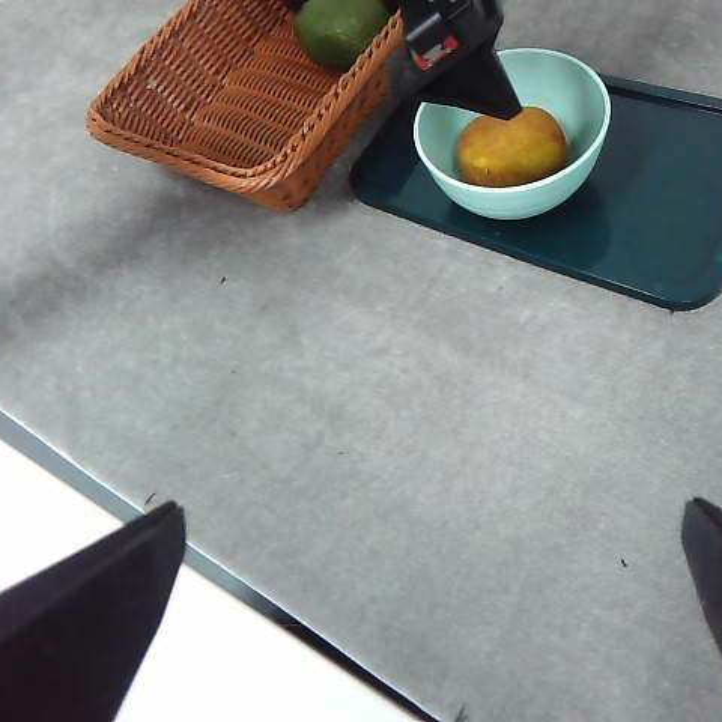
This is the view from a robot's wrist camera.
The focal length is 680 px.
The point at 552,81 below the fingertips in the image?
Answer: no
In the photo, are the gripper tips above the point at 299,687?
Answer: yes
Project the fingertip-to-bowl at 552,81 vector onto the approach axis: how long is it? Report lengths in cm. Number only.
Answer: 37.6
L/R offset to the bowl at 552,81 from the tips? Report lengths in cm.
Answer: right: 7.8
